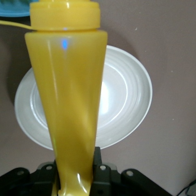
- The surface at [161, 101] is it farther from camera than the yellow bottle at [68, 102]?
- yes
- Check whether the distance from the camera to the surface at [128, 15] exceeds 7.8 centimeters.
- yes
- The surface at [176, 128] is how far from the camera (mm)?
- 361 millimeters
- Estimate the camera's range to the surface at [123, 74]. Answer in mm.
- 233 millimeters
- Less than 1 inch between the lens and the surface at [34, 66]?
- no
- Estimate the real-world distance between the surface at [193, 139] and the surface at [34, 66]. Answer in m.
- 0.449 meters
